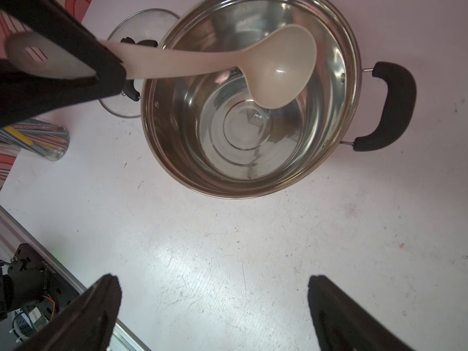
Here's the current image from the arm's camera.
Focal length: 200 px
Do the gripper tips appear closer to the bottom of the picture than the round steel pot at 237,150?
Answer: yes
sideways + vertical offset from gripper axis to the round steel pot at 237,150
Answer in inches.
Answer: right: 1.3, then down: 1.2
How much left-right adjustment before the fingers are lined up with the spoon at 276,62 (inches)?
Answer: right: 2.9
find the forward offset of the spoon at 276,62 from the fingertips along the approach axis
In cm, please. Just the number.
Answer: 22.1
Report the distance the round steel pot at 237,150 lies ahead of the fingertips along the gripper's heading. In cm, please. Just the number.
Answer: 26.9
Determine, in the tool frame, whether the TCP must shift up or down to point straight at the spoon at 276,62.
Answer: up
